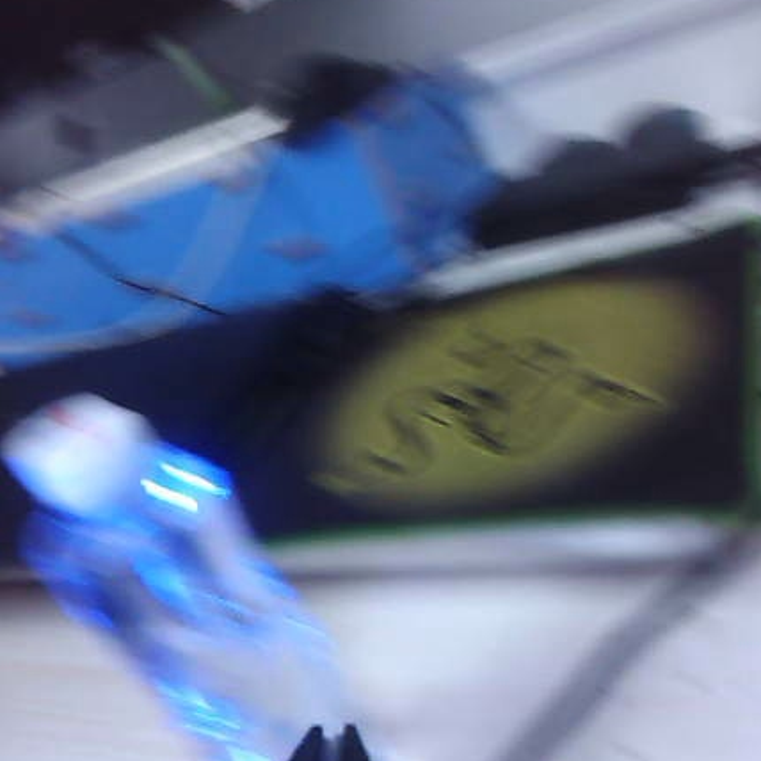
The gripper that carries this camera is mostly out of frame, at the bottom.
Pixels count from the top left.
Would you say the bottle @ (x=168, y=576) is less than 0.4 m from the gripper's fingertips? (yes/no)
Yes.
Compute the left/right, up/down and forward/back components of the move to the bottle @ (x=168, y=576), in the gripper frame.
Left by 0.062 m; down by 0.081 m; forward by 0.111 m.
